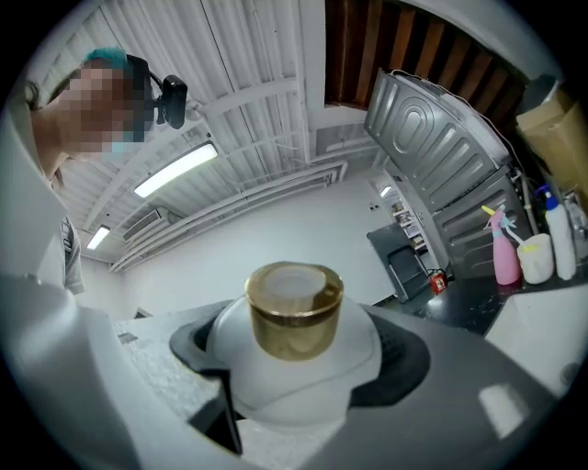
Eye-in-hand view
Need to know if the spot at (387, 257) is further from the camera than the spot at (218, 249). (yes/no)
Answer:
No.
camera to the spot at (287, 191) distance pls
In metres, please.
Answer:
2.34 m.
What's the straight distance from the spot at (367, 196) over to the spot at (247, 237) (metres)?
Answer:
2.28 m.
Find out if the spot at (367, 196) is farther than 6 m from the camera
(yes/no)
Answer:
No.
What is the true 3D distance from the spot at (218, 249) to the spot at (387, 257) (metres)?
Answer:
2.75 m.
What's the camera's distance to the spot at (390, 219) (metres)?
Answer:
2.19 m.
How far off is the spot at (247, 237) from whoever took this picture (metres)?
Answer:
2.31 m.
